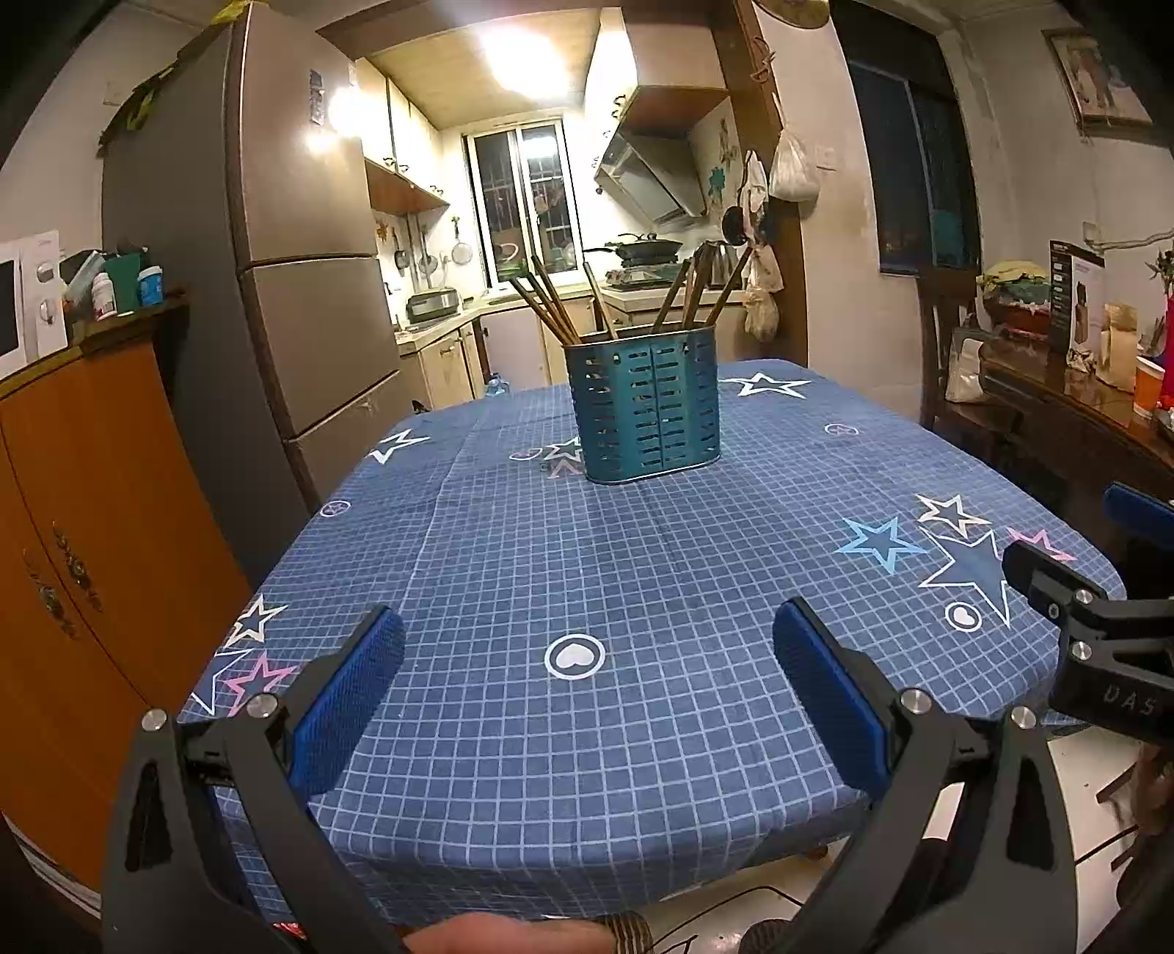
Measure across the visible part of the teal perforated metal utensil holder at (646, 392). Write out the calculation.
True span ≈ 14.5 cm
Edges: (575, 414), (716, 388)
Span in pixels = sqrt((716 - 575)^2 + (414 - 388)^2) = 143 px
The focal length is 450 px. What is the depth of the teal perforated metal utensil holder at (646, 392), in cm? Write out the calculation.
Distance from the camera = focal length * true span / span in pixels = 450 * 14.5 / 143 = 45.6 cm
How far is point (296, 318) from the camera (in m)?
0.724
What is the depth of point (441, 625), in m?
0.299
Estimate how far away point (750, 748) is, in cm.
18.2
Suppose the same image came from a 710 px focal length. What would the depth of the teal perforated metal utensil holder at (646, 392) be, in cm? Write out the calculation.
Distance from the camera = focal length * true span / span in pixels = 710 * 14.5 / 143 = 72.0 cm
